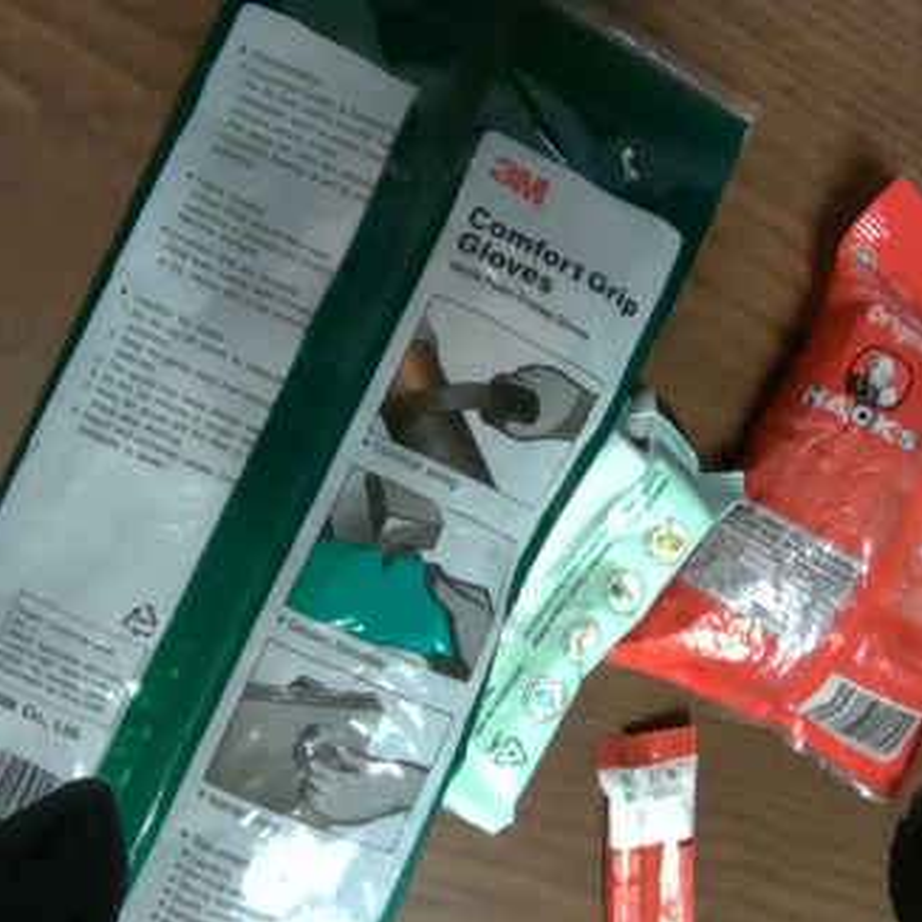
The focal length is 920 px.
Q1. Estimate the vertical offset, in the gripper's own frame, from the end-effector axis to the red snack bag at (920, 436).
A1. down: 2.4 cm

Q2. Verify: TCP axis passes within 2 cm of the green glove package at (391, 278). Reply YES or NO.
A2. NO

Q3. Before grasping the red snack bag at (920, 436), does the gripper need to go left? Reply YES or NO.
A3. NO

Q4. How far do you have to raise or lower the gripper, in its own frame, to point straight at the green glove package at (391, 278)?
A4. up: 2.3 cm

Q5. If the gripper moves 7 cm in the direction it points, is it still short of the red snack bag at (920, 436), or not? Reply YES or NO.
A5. YES

